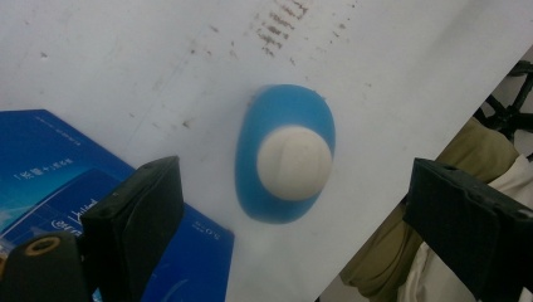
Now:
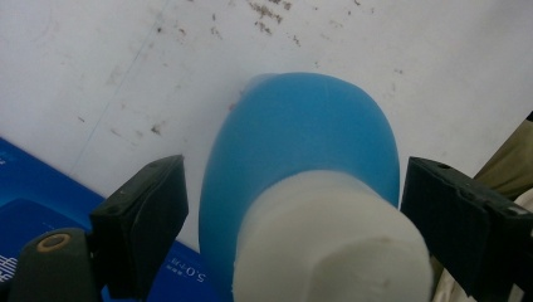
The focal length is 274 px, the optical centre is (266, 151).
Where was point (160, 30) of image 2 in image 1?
[193, 52]
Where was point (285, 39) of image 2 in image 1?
[284, 60]
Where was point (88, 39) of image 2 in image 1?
[141, 57]
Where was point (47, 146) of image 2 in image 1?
[105, 135]
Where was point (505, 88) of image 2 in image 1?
[449, 99]
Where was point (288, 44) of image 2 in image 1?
[286, 64]
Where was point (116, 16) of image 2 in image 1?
[162, 42]
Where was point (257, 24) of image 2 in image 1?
[263, 49]
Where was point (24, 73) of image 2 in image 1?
[94, 81]
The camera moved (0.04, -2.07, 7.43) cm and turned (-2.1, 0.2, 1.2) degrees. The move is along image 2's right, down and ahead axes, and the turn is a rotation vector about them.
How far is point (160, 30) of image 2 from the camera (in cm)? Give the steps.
Match in image 1: (193, 52)
Lens distortion: small
Corrected for the turn = (193, 52) rotated by (2.1, -0.2, -1.2) degrees = (189, 42)
Shift in x = 189 - 160 = 29 px
Pixels from centre = 189 - 266 = -77 px
Depth = (focal length · move right - pixels from centre · move ahead) / shift = (274 · 0.04 - (-77) · 7.43) / 29 = (10.96 - (-572.11)) / 29 = 583.07 / 29 = 20.1 cm
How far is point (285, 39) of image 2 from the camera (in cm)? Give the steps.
Match in image 1: (284, 60)
Lens distortion: small
Corrected for the turn = (284, 60) rotated by (2.1, -0.2, -1.2) degrees = (281, 48)
Shift in y = 48 - 39 = 9 px, too small to triangulate
Depth by eye ≈ 21.1 cm
